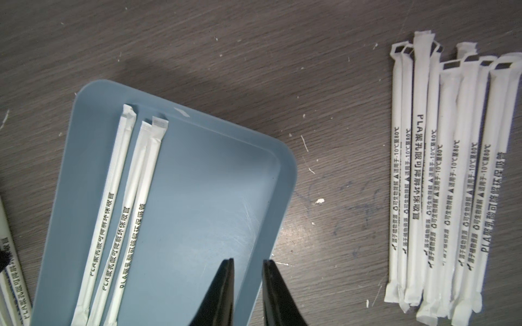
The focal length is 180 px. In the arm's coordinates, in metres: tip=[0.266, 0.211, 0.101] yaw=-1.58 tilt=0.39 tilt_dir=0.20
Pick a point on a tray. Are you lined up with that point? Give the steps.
Tray: pixel (225, 174)
Spot straight below the gripper: (262, 210)
Gap right in the image ≈ -0.036 m
Gap up in the image ≈ 0.033 m
Image right, in the arm's axes = (cos(yaw), sin(yaw)) = (cos(-1.58), sin(-1.58)) = (-0.009, -1.000)
Image up, in the arm's axes = (-sin(yaw), cos(yaw)) = (1.000, -0.009)
Move = gap right × image right + gap up × image up = -0.036 × (-0.009, -1.000) + 0.033 × (1.000, -0.009) = (0.033, 0.036) m
Target = tip + move = (0.266, 0.211) + (0.033, 0.036) = (0.299, 0.247) m
Length of the move = √(0.033² + 0.036²) = 0.049 m
Lined up (within 0.02 m)? 0.049 ≥ 0.02, so no
